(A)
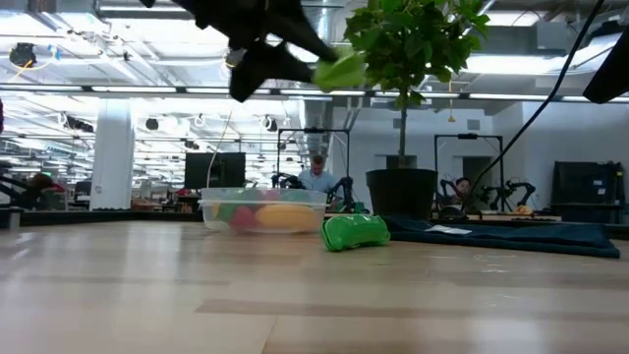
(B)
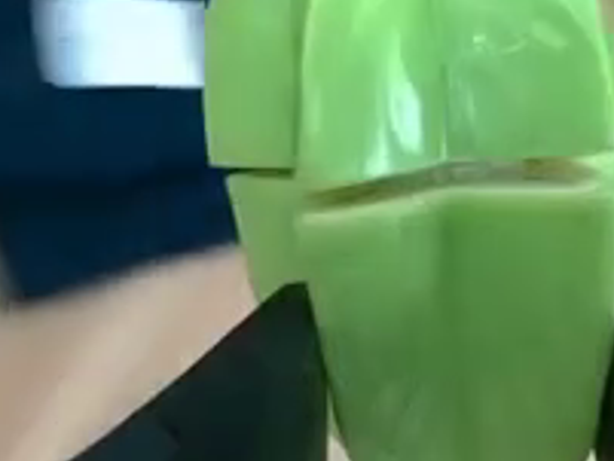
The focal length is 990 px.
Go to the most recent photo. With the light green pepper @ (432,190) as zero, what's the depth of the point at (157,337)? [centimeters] Approx. 20.3 cm.
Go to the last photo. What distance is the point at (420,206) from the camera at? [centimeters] Approx. 8.7 cm.
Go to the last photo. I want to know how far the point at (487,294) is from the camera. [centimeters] Approx. 9.0 cm.
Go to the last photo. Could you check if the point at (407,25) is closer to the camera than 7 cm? No.
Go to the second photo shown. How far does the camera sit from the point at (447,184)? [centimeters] Approx. 8.9 cm.
